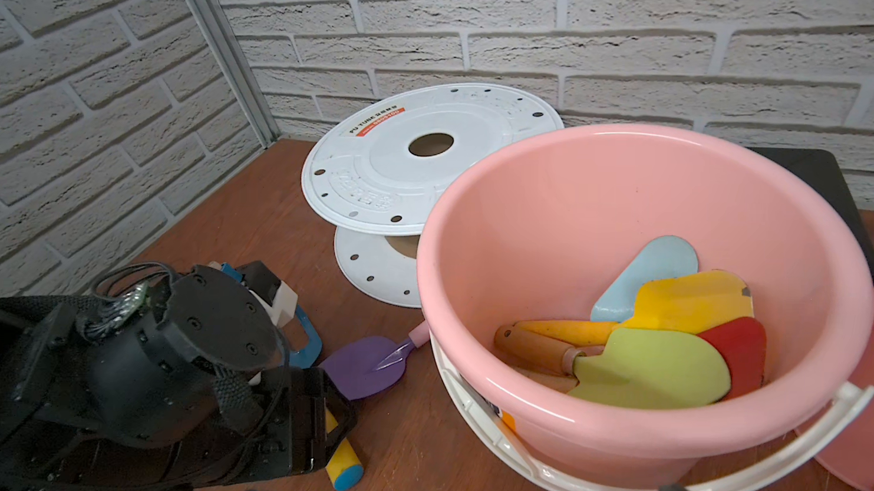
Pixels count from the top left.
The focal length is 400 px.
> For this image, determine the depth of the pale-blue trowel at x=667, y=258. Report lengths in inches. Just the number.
11.7
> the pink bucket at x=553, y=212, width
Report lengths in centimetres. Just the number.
20.2
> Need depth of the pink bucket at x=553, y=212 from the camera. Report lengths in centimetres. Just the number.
31.2
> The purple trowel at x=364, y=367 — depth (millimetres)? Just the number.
389
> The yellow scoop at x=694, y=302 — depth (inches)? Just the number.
9.7
